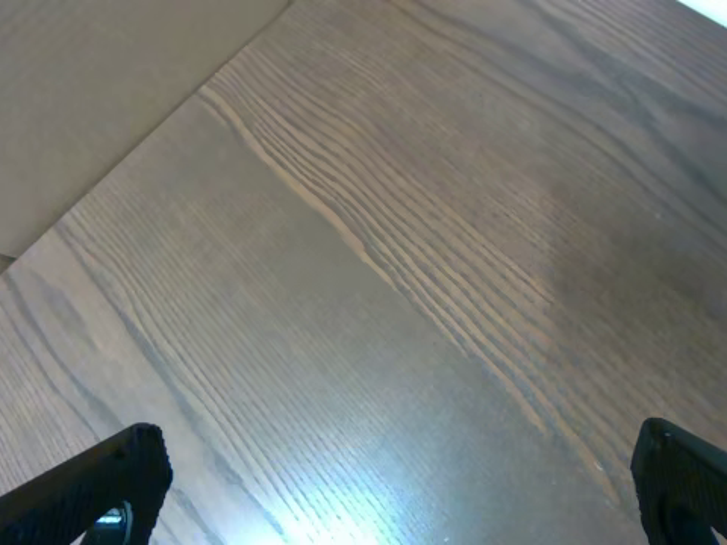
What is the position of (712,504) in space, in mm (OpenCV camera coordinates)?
(52, 35, 70)

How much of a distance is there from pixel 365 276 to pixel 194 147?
223 mm

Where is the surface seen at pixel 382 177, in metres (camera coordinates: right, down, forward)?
(0.017, -0.083, 0.433)

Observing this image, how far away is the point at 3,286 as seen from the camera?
49.3cm

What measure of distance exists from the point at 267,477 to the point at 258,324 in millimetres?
122

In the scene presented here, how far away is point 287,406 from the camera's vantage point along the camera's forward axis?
1.298 feet

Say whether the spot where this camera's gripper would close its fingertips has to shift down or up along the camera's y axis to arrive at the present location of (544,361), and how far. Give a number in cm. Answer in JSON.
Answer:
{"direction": "down", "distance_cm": 3.2}

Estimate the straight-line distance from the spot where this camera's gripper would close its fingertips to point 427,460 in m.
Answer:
0.29

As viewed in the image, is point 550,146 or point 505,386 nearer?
point 505,386

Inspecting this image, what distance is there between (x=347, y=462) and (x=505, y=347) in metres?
0.15

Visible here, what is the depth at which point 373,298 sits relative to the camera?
1.327ft

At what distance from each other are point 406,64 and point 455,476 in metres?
0.36

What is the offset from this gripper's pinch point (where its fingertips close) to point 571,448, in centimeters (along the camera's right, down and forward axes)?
(14.3, 9.1, 24.4)

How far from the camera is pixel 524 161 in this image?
0.41 m

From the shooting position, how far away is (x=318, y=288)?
0.42 metres

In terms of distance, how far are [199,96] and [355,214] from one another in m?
0.22

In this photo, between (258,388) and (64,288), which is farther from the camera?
(64,288)

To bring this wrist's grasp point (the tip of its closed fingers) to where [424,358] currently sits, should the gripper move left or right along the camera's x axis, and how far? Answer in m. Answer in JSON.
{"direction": "right", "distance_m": 0.044}

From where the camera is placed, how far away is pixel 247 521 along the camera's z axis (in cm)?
37.7

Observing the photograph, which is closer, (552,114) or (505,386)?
(505,386)

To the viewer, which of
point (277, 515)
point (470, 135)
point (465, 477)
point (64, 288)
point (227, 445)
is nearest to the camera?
point (465, 477)

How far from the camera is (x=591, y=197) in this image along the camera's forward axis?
385 mm

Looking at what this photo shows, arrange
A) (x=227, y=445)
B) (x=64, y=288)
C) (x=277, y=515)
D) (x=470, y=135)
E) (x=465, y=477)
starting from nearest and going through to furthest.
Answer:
(x=465, y=477)
(x=277, y=515)
(x=227, y=445)
(x=470, y=135)
(x=64, y=288)

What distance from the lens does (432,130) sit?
1.428 feet

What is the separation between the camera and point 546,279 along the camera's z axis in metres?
0.38

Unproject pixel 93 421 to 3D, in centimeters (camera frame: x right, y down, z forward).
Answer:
(-23.2, 12.8, 43.2)

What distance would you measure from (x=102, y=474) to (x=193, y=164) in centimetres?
44.5
